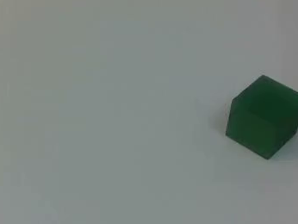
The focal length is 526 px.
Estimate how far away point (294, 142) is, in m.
0.524
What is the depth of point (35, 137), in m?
0.548
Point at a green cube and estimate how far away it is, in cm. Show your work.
Pixel: (266, 116)
Opposite edges: (247, 147), (281, 83)
Span in the image = sqrt((281 - 247)^2 + (147 - 83)^2) = 72 px
Real span: about 6.7 cm
Depth = focal length * real span / span in the image = 526 * 6.7 / 72 = 48.9 cm
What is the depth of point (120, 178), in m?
0.507
